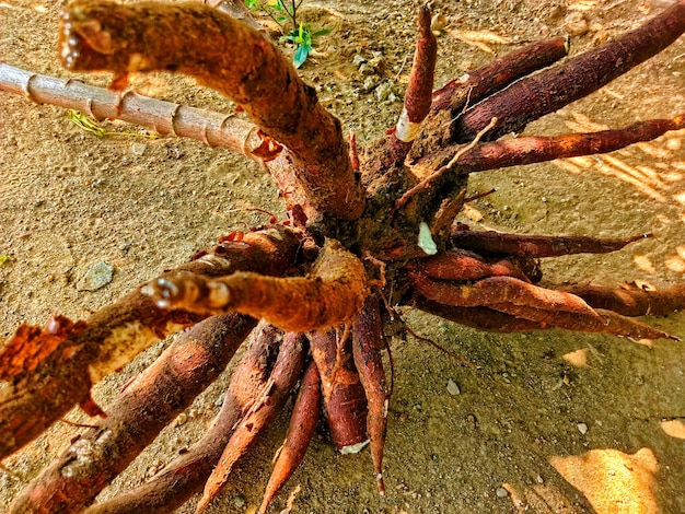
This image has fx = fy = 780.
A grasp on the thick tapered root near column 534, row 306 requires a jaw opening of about 3.7 cm.
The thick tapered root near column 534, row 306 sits 85.6 cm from the camera.
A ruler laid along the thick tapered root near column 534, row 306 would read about 29.0 cm.
